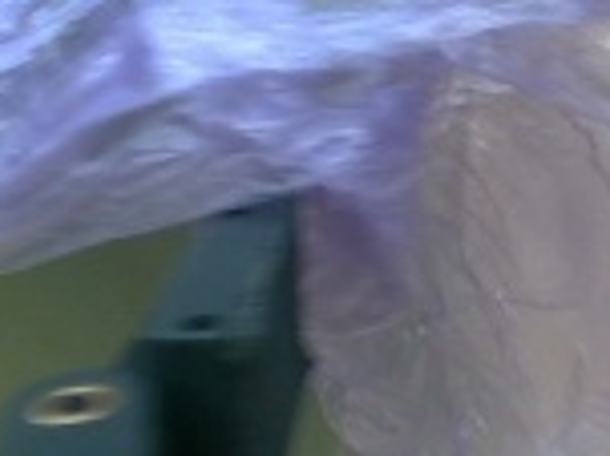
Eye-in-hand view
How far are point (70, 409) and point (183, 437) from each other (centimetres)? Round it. I get 1 centimetre.
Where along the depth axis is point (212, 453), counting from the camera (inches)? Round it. Point (212, 453) sits about 3 inches away.
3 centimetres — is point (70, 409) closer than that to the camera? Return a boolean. false
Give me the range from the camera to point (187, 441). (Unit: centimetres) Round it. Around 8 centimetres.
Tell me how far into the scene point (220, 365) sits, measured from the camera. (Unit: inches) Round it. That's 3 inches.
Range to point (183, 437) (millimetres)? Close to 79 millimetres.
